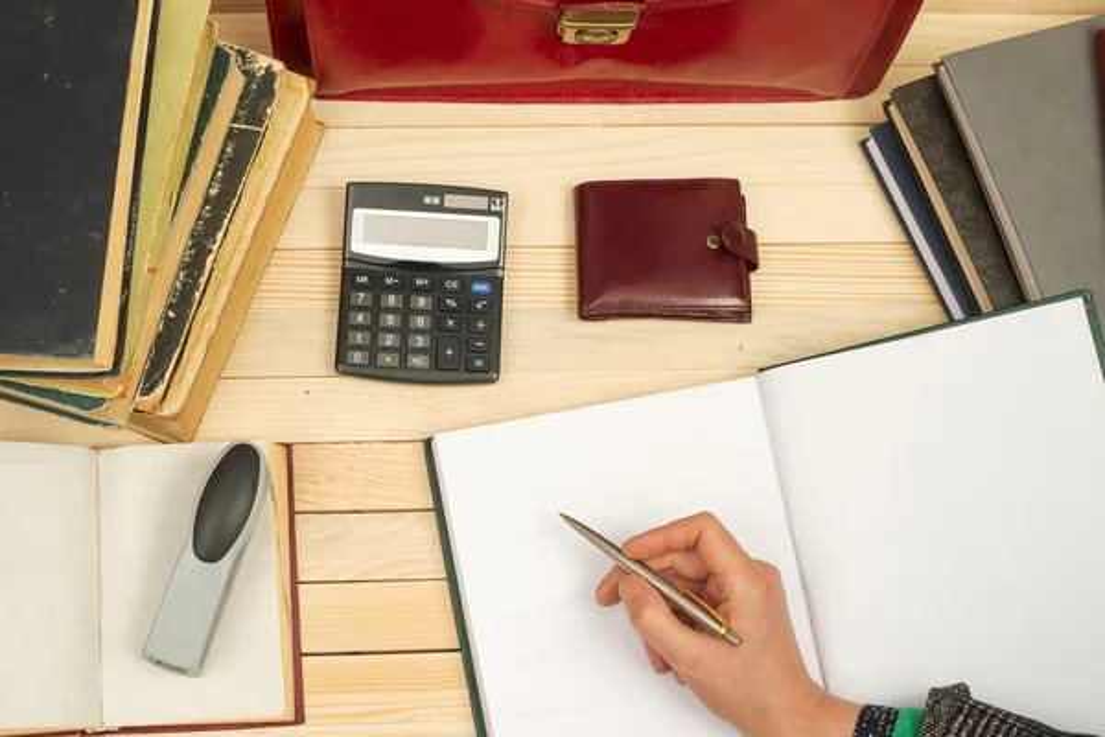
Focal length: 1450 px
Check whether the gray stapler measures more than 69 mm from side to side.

Nope

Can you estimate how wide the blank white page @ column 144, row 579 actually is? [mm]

About 124 mm

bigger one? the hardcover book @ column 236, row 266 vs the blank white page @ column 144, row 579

The hardcover book

